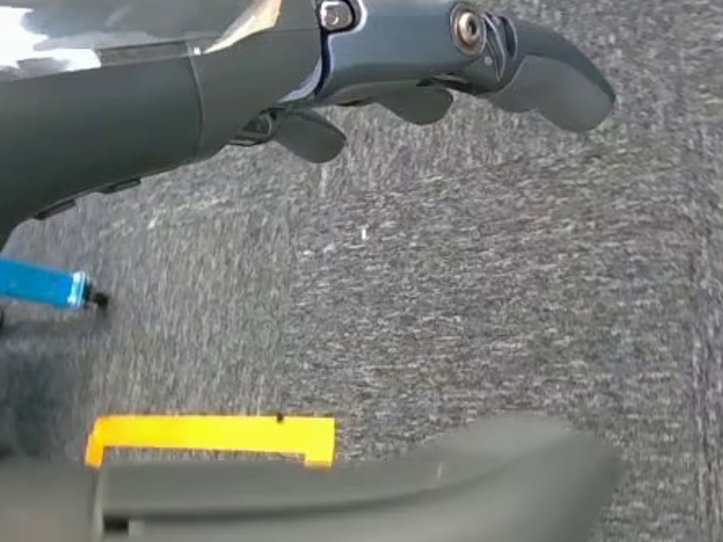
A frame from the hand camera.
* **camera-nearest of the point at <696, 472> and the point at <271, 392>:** the point at <696, 472>
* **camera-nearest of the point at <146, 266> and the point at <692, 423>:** the point at <692, 423>
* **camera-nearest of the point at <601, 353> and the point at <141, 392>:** the point at <601, 353>
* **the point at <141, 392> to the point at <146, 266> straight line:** 15.1 centimetres
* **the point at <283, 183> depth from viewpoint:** 76.5 centimetres
